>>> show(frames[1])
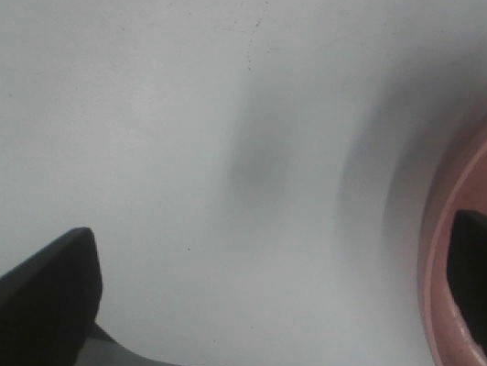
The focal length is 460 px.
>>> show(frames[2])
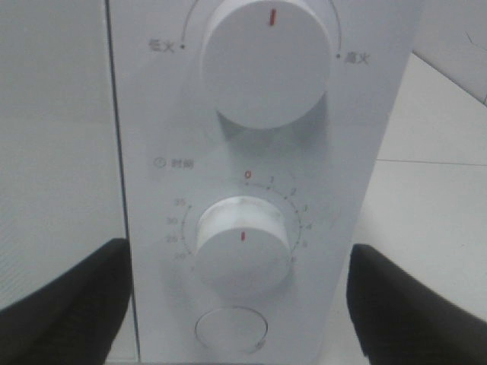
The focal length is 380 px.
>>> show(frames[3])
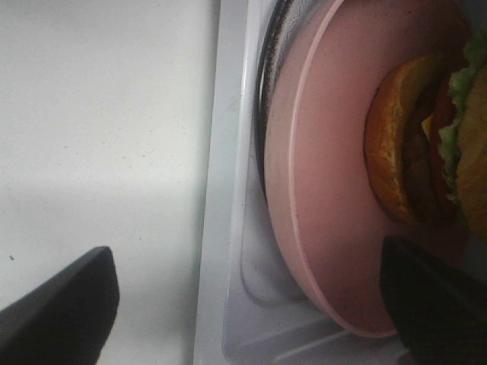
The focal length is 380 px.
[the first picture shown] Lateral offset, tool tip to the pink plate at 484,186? right 11.6 centimeters
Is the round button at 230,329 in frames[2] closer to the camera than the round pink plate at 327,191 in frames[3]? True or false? true
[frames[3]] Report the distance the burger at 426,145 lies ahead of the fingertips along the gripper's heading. 8.3 centimeters
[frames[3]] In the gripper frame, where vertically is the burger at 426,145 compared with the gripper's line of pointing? up 1.4 centimeters
